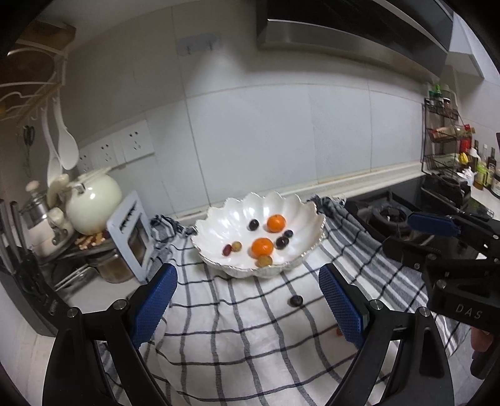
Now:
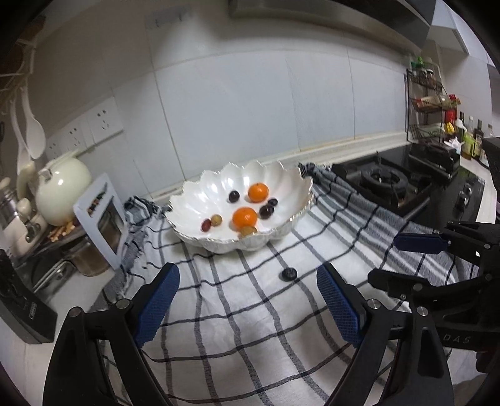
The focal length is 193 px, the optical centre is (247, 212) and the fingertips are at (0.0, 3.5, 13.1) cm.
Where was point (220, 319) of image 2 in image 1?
[234, 334]
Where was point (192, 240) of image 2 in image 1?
[214, 264]
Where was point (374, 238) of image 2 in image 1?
[375, 274]
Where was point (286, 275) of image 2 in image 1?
[293, 301]
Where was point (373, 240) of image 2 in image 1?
[373, 276]
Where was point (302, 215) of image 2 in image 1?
[313, 249]
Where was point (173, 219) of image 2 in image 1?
[198, 242]
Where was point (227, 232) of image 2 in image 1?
[245, 258]
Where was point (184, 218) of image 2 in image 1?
[207, 241]
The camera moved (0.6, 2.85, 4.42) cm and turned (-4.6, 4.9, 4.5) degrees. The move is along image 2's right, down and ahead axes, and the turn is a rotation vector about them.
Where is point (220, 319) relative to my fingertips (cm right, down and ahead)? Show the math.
Match in image 1: (234, 334)
Lens distortion: too large to triangulate
Depth ≈ 22.2 cm
Right of the camera ≈ -3.5 cm
Down from the camera ≈ 14.1 cm
Offset = (right, down, depth) - fingertips = (-3.5, 14.1, 22.2) - (0.0, 3.5, 13.1) = (-3.5, 10.6, 9.1) cm
Between the fingers? no
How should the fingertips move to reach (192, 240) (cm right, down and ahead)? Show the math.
Match in image 1: (214, 264)
Lens distortion: too large to triangulate
Depth ≈ 27.4 cm
Right of the camera ≈ -8.2 cm
Down from the camera ≈ 4.1 cm
Offset = (right, down, depth) - fingertips = (-8.2, 4.1, 27.4) - (0.0, 3.5, 13.1) = (-8.2, 0.6, 14.3) cm
Between the fingers? no
